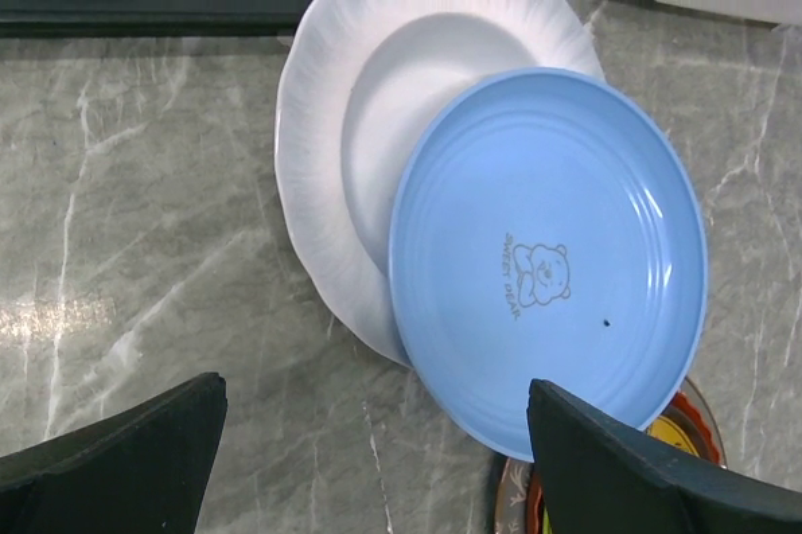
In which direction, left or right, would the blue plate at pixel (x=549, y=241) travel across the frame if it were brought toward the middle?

left

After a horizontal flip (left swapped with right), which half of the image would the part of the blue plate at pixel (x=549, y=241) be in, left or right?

left

